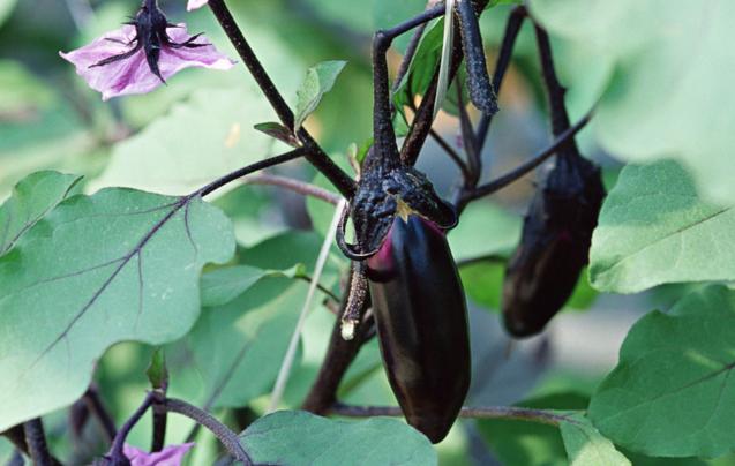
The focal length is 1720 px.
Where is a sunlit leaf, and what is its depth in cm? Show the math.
Pixel: (315, 88)
Edge pixels: (294, 129), (335, 60)
Size in pixels = √((335 − 294)² + (129 − 60)²) = 80 px
True size ≈ 3.5 cm
Depth = focal length × true size / size in pixels = 1720 × 3.5 / 80 = 75.2 cm
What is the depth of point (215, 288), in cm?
86.9
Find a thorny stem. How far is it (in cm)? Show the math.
Pixel: (463, 413)
Edge pixels: (331, 408), (576, 422)
Size in pixels = √((576 − 331)² + (422 − 408)²) = 245 px
True size ≈ 12.0 cm
Depth = focal length × true size / size in pixels = 1720 × 12.0 / 245 = 84.2 cm
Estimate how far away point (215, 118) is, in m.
0.989
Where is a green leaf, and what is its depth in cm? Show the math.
Pixel: (194, 143)
Edge pixels: (90, 185), (270, 113)
Size in pixels = √((270 − 90)² + (185 − 113)²) = 194 px
True size ≈ 10.9 cm
Depth = focal length × true size / size in pixels = 1720 × 10.9 / 194 = 96.6 cm
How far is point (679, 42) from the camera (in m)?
0.600
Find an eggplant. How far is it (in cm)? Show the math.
Pixel: (422, 324)
Edge pixels: (406, 216), (436, 442)
Size in pixels = √((436 − 406)² + (442 − 216)²) = 228 px
True size ≈ 9.5 cm
Depth = focal length × true size / size in pixels = 1720 × 9.5 / 228 = 71.7 cm
